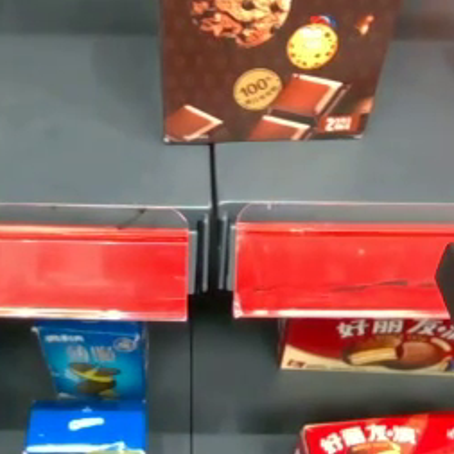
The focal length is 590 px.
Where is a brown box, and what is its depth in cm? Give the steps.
Pixel: (275, 18)
Edge pixels: (164, 49), (386, 49)
Apparent size = 386 − 164 = 222 px
True size ≈ 8.6 cm
Distance = focal length × true size ÷ apparent size = 590 × 8.6 ÷ 222 = 22.9 cm
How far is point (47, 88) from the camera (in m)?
0.297
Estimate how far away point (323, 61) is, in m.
0.233
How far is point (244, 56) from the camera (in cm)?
23.1
